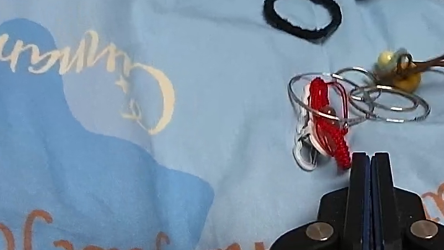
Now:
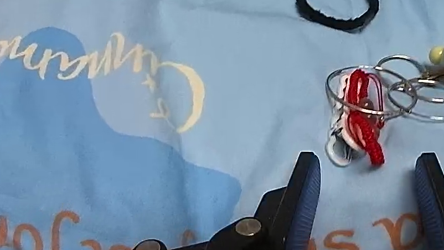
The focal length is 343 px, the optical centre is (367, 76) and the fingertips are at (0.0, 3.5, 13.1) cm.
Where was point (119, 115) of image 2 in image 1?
[90, 114]
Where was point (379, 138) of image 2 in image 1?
[344, 143]
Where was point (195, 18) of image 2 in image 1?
[166, 21]
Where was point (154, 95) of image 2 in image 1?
[127, 96]
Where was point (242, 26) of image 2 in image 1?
[212, 32]
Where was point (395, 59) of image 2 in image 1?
[353, 71]
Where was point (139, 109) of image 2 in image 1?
[111, 109]
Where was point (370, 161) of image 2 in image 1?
[337, 166]
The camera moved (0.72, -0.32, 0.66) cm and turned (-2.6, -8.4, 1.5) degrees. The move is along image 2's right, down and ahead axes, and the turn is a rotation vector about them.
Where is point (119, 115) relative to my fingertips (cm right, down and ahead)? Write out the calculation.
Same point in image 1: (90, 114)
Lens distortion: too large to triangulate
Depth by eye ≈ 11.4 cm
Right of the camera ≈ -10.3 cm
Down from the camera ≈ 1.6 cm
Offset = (right, down, depth) − fingertips = (-10.3, 1.6, 11.4) − (0.0, 3.5, 13.1) = (-10.3, -1.9, -1.7) cm
Between the fingers? no
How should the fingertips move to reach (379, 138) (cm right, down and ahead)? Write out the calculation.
Same point in image 1: (344, 143)
Lens distortion: small
Without the rotation = (344, 143) rotated by (2.6, 8.4, -1.5) degrees = (396, 127)
Shift in x = 396 − 379 = 17 px
Pixels from centre = 396 − 367 = 29 px
Depth = (focal length × move right − pixels from centre × move ahead) ÷ shift = (343 × 0.72 − 29 × 0.66) ÷ 17 = (246.96 − 19.14) ÷ 17 = 227.82 ÷ 17 = 13.4 cm
Right of the camera = (x − centre x) × depth ÷ focal length = (379 − 367) × 13.4 ÷ 343 = 0.5 cm
Down from the camera = (y − centre y) × depth ÷ focal length = (138 − 76) × 13.4 ÷ 343 = 2.4 cm
Offset = (right, down, depth) − fingertips = (0.5, 2.4, 13.4) − (0.0, 3.5, 13.1) = (0.5, -1.1, 0.3) cm
Between the fingers? maybe
